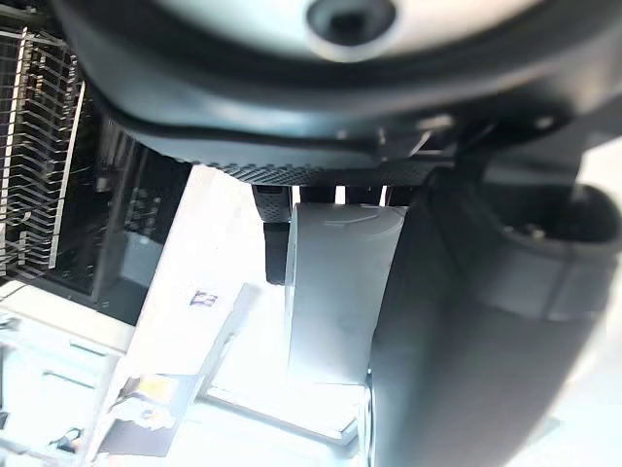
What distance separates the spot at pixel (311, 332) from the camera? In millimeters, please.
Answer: approx. 95 millimeters
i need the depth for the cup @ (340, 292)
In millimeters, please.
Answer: approx. 92 millimeters
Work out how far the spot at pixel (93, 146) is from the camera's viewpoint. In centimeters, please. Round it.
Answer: approx. 53 centimeters
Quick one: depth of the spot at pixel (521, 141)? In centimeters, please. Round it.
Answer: approx. 5 centimeters
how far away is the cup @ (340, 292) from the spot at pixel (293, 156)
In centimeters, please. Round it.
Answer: approx. 5 centimeters
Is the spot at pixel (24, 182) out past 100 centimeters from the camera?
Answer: no
